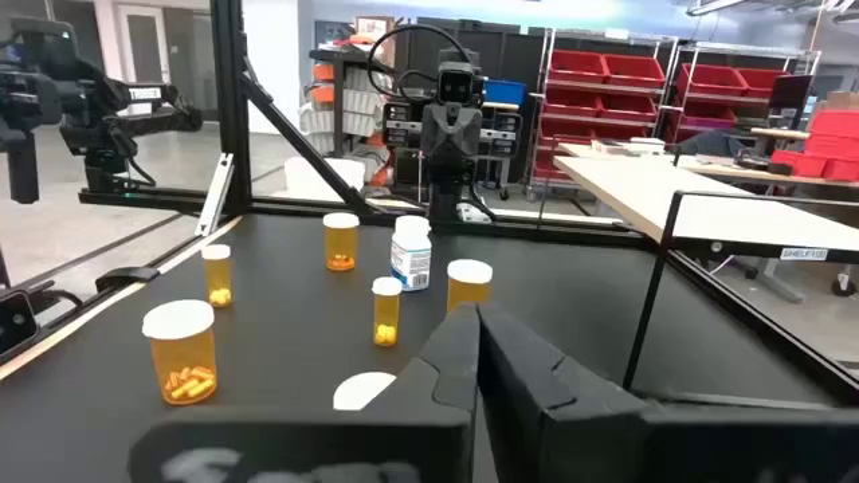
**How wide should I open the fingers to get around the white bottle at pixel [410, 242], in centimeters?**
about 4.7cm

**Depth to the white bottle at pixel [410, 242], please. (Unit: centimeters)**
about 51.2cm

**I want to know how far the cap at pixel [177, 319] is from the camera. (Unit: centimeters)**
about 31.6cm

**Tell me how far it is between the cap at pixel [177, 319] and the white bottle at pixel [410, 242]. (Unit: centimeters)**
about 26.0cm

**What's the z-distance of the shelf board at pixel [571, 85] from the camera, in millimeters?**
about 4217mm

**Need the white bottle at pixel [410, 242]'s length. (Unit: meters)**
about 0.089m

